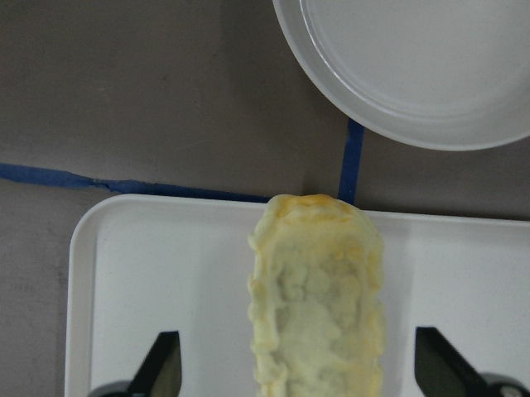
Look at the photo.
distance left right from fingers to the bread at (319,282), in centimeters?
Right 1.3 cm
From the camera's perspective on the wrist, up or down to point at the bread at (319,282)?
Up
